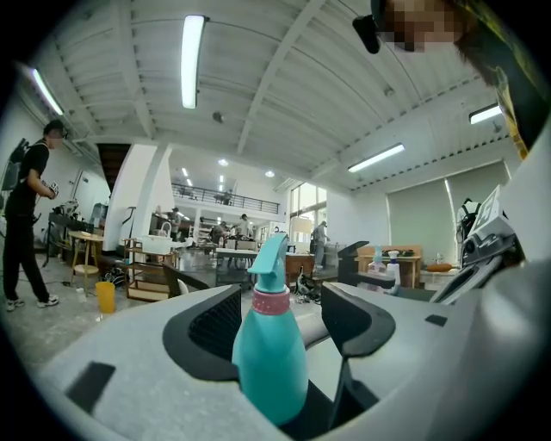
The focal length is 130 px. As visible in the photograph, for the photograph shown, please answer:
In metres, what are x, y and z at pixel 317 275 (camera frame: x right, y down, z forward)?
(0.990, 1.422, 3.172)

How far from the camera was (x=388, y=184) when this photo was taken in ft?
10.038

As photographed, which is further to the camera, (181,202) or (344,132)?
(181,202)

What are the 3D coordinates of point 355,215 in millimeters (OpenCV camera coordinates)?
(2562, -166, 4033)

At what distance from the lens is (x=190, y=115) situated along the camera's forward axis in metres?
1.599

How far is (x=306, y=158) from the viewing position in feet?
9.180

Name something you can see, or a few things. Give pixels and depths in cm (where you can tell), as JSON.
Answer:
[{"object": "railed mezzanine", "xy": [229, 200], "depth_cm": 547.8}, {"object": "white ribbed ceiling", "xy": [285, 86]}]

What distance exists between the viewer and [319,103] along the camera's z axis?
1.441 metres

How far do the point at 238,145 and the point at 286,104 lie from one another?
1.179m

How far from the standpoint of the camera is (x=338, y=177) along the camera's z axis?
3.428 metres

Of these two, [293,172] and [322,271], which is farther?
[322,271]

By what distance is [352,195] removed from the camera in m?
4.125

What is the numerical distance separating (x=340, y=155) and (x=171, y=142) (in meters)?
3.430

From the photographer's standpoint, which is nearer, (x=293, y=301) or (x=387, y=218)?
(x=293, y=301)

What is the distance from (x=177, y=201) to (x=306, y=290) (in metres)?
6.003

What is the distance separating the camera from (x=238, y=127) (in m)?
1.961

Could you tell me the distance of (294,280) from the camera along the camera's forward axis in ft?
7.857

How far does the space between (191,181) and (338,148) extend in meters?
6.048
